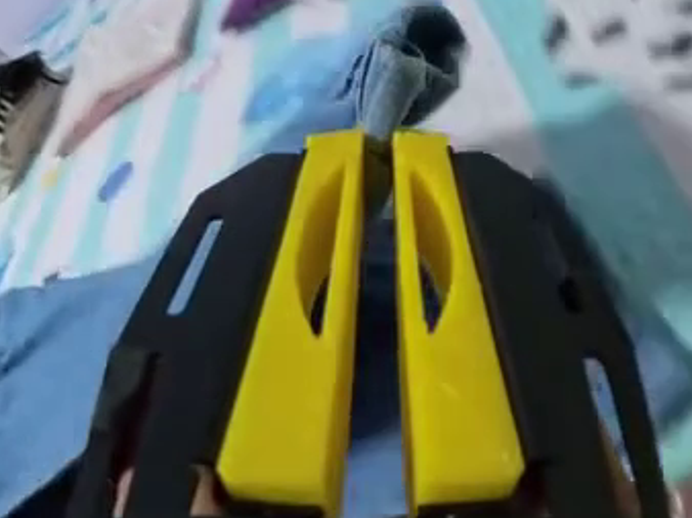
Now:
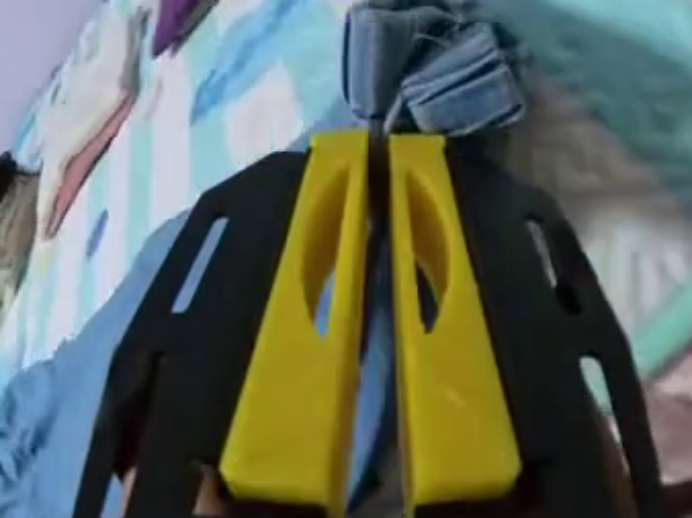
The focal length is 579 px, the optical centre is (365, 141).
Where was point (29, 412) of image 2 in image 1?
[10, 333]
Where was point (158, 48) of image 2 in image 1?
[227, 23]
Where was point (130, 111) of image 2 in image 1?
[177, 70]
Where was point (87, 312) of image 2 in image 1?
[89, 259]
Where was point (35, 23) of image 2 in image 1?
out of view
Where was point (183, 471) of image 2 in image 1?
on the gripper
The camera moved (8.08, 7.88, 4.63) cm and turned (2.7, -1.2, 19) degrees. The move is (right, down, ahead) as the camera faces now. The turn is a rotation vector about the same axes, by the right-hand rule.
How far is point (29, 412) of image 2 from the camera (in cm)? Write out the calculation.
Same point in image 1: (10, 333)
Lens distortion: too large to triangulate
Depth: about 62.0 cm
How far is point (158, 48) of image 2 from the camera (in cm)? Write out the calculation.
Same point in image 1: (227, 23)
Lens distortion: too large to triangulate
Depth: about 83.7 cm
